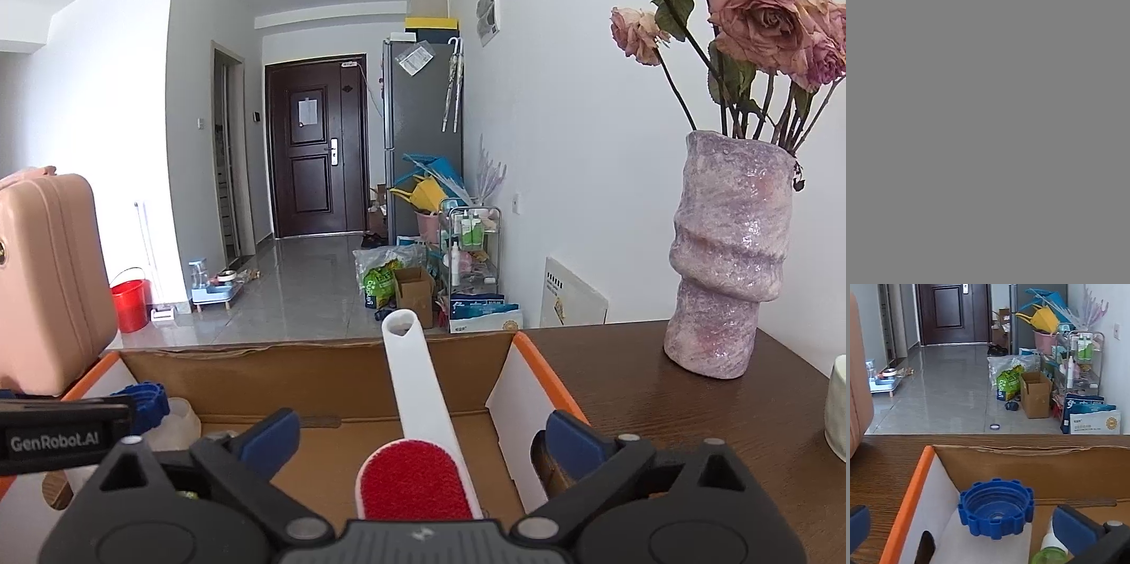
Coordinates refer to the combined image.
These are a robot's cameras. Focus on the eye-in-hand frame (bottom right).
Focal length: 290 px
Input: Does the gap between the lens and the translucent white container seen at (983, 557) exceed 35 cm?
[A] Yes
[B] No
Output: [B] No
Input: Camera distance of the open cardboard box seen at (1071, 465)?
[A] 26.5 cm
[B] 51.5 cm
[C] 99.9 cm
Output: [A] 26.5 cm
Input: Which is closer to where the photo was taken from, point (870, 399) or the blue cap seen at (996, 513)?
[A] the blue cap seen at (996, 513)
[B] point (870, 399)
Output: [A] the blue cap seen at (996, 513)
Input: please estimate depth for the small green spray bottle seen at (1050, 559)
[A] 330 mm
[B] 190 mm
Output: [B] 190 mm
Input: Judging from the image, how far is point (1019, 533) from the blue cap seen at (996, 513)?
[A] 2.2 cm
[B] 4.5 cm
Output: [A] 2.2 cm
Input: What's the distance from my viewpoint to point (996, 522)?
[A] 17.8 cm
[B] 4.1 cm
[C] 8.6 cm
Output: [A] 17.8 cm
